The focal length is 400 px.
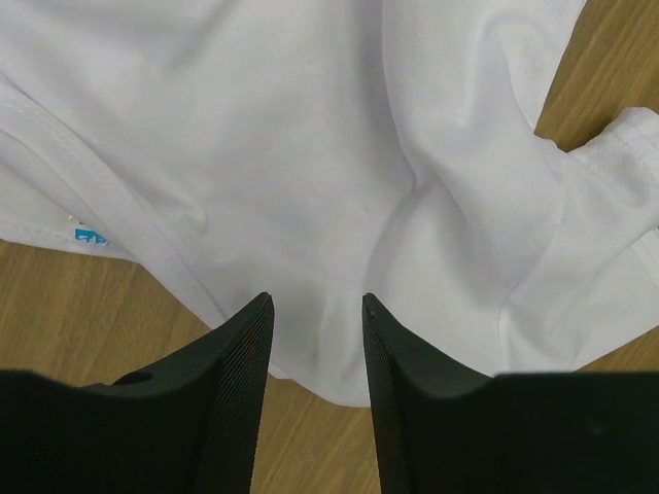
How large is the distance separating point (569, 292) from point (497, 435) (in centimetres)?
20.3

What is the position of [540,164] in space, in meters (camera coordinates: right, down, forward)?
(0.090, -0.039, 0.174)

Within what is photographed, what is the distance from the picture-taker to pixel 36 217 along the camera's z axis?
177 mm

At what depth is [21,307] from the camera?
0.190 meters

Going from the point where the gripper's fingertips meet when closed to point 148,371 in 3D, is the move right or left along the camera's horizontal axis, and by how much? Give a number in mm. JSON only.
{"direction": "left", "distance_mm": 31}

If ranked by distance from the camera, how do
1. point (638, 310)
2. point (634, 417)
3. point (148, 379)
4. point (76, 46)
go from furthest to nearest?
1. point (638, 310)
2. point (76, 46)
3. point (148, 379)
4. point (634, 417)

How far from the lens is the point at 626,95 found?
195mm

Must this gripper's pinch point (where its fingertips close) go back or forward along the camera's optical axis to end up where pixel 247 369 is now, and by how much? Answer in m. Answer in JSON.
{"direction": "back", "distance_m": 0.046}

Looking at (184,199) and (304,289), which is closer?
(184,199)

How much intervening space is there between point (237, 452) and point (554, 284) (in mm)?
174

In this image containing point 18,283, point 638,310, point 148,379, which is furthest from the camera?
point 638,310

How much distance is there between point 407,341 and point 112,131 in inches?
5.99

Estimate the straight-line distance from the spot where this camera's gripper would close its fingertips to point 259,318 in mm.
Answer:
34

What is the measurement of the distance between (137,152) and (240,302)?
0.273ft

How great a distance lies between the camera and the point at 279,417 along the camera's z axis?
0.230 m

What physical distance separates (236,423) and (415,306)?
0.142 m

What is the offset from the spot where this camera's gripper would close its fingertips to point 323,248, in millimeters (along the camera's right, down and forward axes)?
(2, -18, 50)

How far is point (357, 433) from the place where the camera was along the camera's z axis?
0.241m

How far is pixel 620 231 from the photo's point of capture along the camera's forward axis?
7.10 inches

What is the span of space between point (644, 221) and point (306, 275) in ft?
0.515

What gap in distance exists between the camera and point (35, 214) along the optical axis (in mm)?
177

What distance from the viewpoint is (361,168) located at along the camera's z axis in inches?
7.46

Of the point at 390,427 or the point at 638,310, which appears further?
the point at 638,310

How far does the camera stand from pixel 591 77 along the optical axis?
0.623ft

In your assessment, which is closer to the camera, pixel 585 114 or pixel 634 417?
pixel 634 417

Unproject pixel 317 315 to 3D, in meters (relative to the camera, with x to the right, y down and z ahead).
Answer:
(-0.008, 0.033, 0.211)

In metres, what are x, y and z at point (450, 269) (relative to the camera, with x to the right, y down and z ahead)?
(0.062, 0.009, 0.212)
